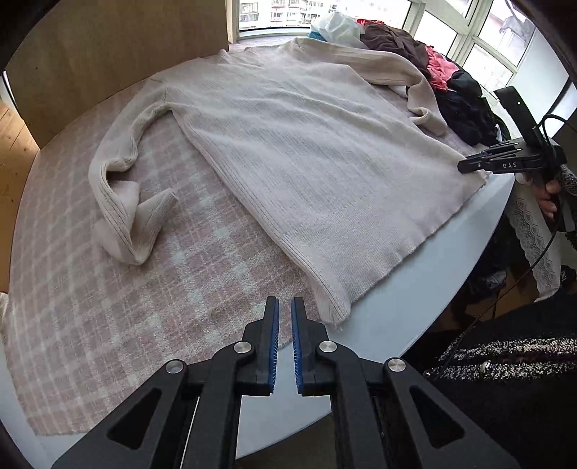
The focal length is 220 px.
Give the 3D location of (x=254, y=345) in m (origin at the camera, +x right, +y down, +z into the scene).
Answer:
(-0.012, 0.039, 0.081)

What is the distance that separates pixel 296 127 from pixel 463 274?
28.0 centimetres

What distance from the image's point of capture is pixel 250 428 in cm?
13.4

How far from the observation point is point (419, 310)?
0.600 feet

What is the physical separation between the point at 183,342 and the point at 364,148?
11.56 inches

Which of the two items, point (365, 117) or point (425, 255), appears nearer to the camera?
point (425, 255)

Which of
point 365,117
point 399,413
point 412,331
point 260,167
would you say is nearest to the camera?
point 399,413

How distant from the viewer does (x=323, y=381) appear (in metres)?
0.067

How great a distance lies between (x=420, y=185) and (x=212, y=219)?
9.82 inches

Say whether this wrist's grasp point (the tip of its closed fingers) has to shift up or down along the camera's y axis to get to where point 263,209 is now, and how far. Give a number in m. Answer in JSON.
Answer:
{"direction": "up", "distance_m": 0.068}

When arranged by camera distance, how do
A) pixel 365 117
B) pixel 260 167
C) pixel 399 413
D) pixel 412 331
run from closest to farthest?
pixel 399 413, pixel 412 331, pixel 260 167, pixel 365 117

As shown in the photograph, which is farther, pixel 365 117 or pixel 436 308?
pixel 365 117

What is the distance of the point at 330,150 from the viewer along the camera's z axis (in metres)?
0.246

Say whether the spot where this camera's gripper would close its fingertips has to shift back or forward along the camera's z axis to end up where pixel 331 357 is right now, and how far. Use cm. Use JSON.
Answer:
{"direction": "back", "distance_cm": 5.7}

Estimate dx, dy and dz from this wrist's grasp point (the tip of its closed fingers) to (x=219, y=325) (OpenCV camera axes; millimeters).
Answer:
(-51, 30, 35)

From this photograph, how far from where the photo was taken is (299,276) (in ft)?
0.614

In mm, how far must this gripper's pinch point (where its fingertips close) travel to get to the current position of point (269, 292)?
51

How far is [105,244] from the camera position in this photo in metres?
0.162

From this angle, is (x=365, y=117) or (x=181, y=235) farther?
(x=365, y=117)

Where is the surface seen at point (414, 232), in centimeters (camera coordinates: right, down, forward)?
(14.2, -1.3, 21.1)

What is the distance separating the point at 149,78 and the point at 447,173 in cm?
61.6

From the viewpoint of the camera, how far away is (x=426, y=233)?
214 mm

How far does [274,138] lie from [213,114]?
0.335 feet

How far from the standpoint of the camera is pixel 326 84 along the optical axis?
32.3 cm

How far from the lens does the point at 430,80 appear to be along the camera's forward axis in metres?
0.309

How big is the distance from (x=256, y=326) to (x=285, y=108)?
29.4 centimetres

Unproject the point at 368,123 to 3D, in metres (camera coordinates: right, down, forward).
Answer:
(0.126, -0.182, 0.280)
